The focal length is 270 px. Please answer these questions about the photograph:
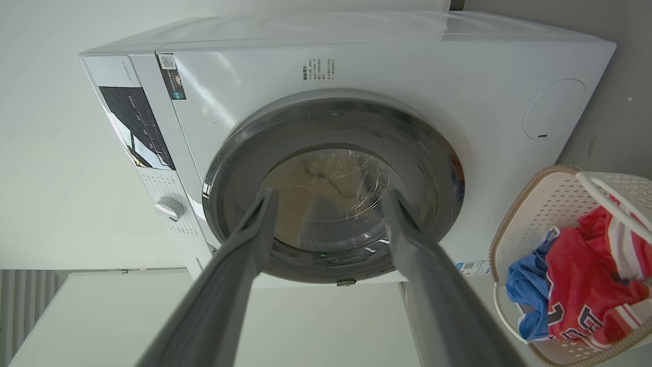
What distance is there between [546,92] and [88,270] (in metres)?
2.33

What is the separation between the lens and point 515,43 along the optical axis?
14.97 inches

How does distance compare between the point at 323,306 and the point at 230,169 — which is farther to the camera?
the point at 323,306

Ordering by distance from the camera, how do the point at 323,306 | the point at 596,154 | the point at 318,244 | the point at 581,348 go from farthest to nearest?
the point at 323,306 → the point at 318,244 → the point at 596,154 → the point at 581,348

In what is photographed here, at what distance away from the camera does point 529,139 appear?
483mm

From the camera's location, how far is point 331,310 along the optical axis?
1403 millimetres

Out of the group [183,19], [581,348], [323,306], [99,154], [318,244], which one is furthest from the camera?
[323,306]

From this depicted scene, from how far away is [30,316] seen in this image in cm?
149.9

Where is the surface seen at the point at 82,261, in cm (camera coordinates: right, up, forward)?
(-146.1, -46.7, 153.4)

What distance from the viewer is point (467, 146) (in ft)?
1.58

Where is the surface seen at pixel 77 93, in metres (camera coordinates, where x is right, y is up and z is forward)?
(-0.925, 0.333, 0.944)

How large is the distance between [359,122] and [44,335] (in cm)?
206.0

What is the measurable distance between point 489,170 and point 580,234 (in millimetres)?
181

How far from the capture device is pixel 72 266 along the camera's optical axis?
1.56 m

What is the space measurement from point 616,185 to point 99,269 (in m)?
2.28

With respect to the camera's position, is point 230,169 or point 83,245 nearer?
point 230,169

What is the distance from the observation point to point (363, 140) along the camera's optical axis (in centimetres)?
41.4

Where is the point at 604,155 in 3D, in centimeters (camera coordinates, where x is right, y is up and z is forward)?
(49.3, 4.9, 44.8)

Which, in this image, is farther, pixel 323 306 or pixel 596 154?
pixel 323 306

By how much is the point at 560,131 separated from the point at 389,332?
3.934 ft

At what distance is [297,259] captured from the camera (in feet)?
2.11

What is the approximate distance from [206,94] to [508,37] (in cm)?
46.3

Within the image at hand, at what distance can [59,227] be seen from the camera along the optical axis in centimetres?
135.3
